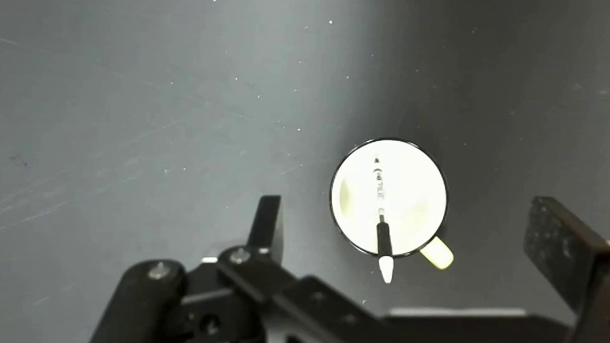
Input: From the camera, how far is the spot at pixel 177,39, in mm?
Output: Roughly 466 millimeters.
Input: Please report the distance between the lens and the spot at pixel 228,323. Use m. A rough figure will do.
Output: It's roughly 0.12 meters from the lens.
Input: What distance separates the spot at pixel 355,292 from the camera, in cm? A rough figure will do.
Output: It's about 44 centimeters away.
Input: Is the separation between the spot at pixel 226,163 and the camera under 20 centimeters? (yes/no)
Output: no
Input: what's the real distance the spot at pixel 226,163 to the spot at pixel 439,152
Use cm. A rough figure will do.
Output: ~21 centimeters
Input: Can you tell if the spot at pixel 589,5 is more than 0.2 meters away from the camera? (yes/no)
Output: yes
